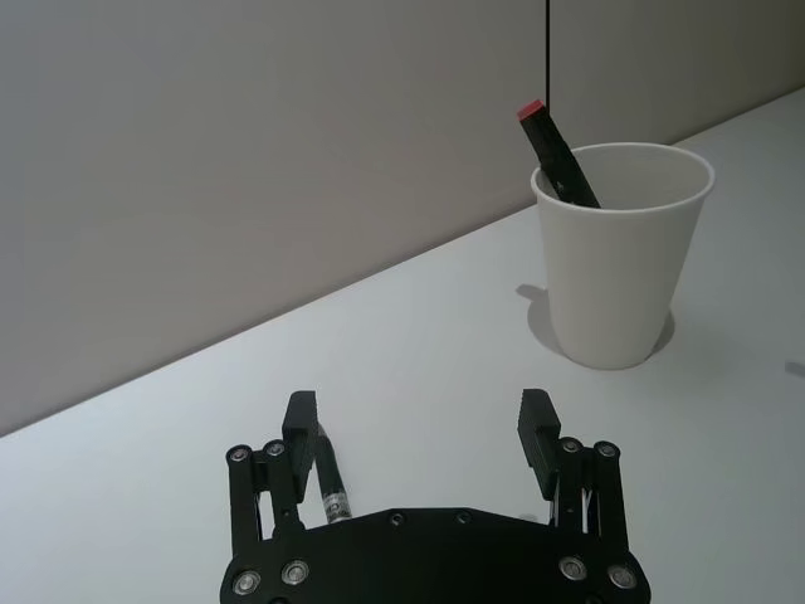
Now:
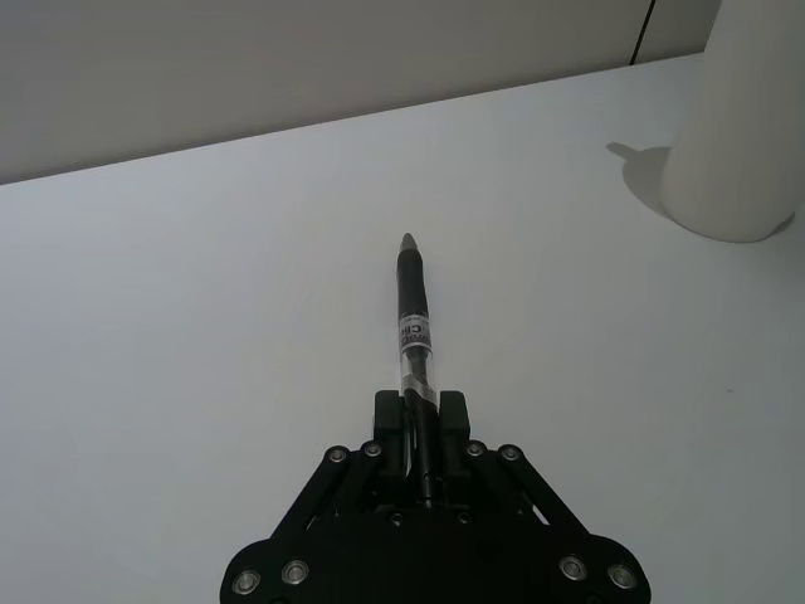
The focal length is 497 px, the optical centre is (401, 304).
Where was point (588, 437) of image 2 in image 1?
hidden
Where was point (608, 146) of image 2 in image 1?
[517, 290]
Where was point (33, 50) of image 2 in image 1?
[61, 318]
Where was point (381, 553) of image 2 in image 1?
on the gripper
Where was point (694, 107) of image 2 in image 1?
[545, 273]
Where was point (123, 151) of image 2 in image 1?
[133, 367]
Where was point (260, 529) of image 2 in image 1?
out of view
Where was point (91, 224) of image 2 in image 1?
[107, 438]
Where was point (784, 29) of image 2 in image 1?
[565, 232]
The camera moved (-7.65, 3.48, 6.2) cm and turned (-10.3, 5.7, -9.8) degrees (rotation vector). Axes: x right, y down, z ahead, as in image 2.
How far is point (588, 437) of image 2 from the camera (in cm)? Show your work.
Match in image 1: hidden, so can't triangulate
Estimated depth: about 17.5 cm
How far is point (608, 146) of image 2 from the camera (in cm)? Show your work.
Match in image 1: (517, 290)
Lens distortion: small
With the camera's turn undone = (517, 290) rotated by (10.3, -5.7, 9.8) degrees = (476, 217)
Disparity in x = 476 - 608 = -132 px
Pixels from centre = 476 - 401 = 75 px
Depth = (focal length * move right - pixels from centre * move ahead) / disparity = (497 * (-7.65) - 75 * 6.2) / (-132) = (-3802.05 - 465) / (-132) = -4267.05 / (-132) = 32.3 cm
